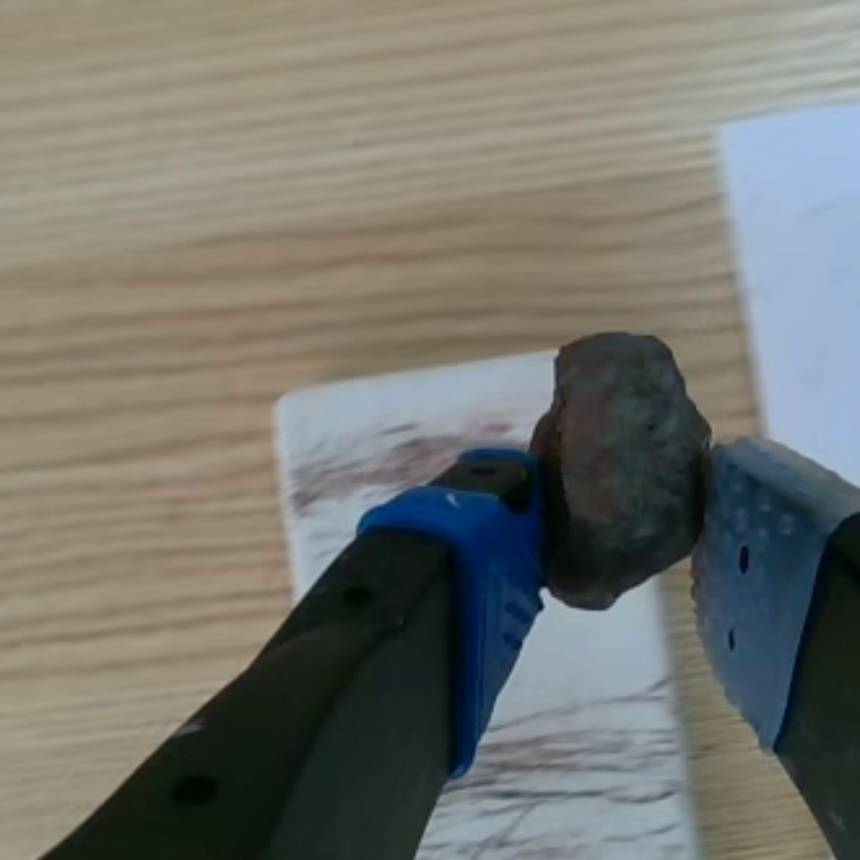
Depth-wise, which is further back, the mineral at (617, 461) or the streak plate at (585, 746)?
The streak plate sits farther back.
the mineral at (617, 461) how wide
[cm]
I'd estimate 2.1 centimetres.
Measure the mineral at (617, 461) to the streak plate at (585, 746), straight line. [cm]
Looks like 6.0 centimetres.
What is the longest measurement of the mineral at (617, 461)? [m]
I'd put the mineral at (617, 461) at 0.035 metres.
